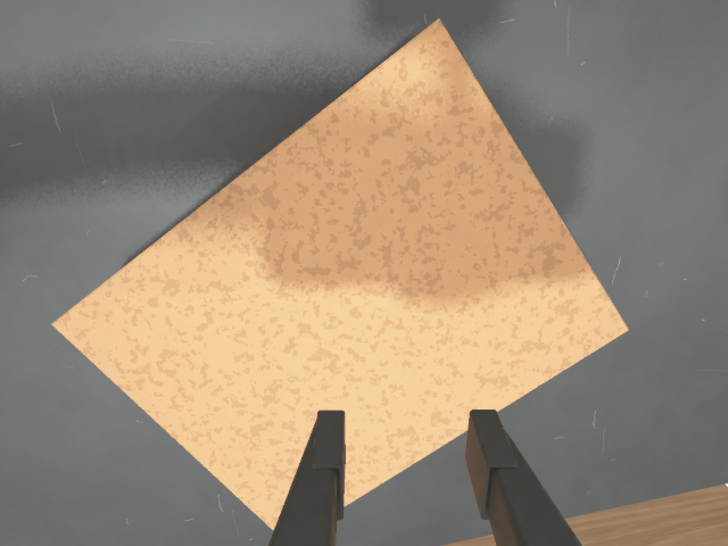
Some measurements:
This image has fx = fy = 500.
the box at column 353, row 288 depth: 21.8 cm.
true distance the spot at column 163, row 248 to the box at column 353, row 288: 8.1 cm.
dist the spot at column 614, row 436 to the spot at column 168, row 406: 28.6 cm.
distance from the spot at column 93, row 234 to the spot at column 267, row 377: 13.4 cm.
depth at the spot at column 93, row 234: 27.6 cm.
the spot at column 267, row 377 z-depth: 23.1 cm.
the spot at column 286, row 1 vs the spot at column 614, row 436 nearer camera: The spot at column 286, row 1.
the spot at column 138, row 39 / the spot at column 286, row 1 distance: 7.5 cm.
